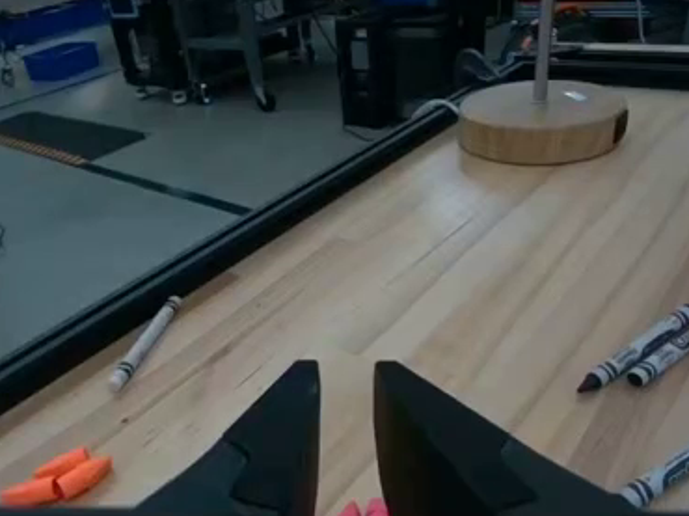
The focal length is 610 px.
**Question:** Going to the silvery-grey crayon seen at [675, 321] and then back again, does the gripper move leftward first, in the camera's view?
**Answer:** no

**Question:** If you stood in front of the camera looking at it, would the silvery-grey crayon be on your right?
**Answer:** no

